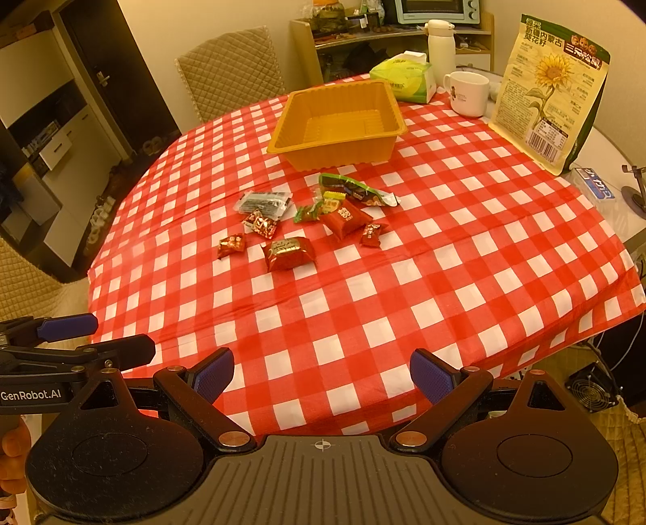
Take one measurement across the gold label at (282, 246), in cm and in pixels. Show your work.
Physical span: about 3.8 cm
Endpoints: (269, 249), (300, 243)
Span in the image = sqrt((300 - 269)^2 + (249 - 243)^2) = 32 px
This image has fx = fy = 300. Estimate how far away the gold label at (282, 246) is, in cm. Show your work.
Depth = focal length * physical span / span in the image = 300 * 3.8 / 32 = 35.6 cm
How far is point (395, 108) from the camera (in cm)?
44.2
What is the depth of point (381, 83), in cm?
53.8
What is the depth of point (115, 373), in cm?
7.5
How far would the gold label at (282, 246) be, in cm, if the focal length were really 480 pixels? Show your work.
Depth = focal length * physical span / span in the image = 480 * 3.8 / 32 = 57.0 cm
